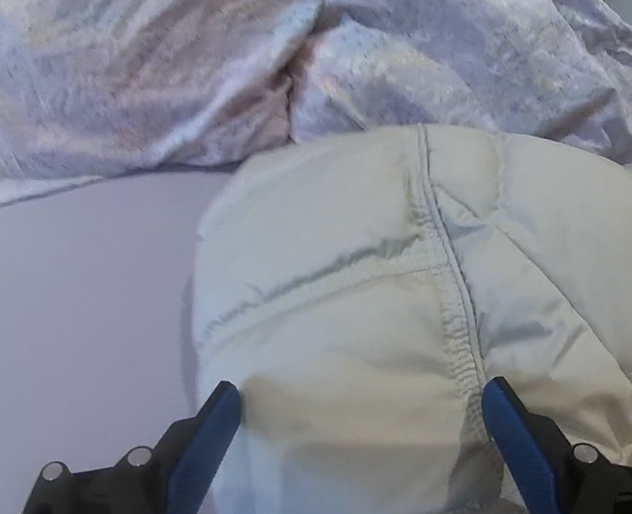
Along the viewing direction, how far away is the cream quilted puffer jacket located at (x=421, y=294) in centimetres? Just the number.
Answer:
12.5
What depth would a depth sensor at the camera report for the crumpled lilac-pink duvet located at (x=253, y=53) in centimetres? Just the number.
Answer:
29.5
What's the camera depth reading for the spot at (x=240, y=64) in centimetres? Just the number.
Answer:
29.7
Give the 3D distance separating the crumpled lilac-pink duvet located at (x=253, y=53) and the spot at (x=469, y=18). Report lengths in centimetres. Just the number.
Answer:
21.4
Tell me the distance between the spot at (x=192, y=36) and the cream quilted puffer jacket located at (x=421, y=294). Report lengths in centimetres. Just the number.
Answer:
31.8
